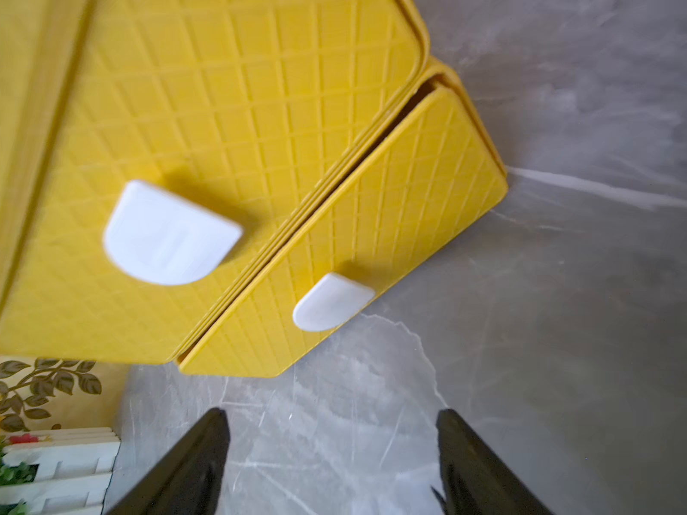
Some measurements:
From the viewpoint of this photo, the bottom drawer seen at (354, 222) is 12 centimetres away.
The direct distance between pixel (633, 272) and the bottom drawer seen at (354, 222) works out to 10 centimetres.
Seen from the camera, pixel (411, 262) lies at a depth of 15 centimetres.
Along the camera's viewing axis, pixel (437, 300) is 14 centimetres out.
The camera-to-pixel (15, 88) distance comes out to 6 centimetres.
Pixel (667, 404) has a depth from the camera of 9 centimetres.
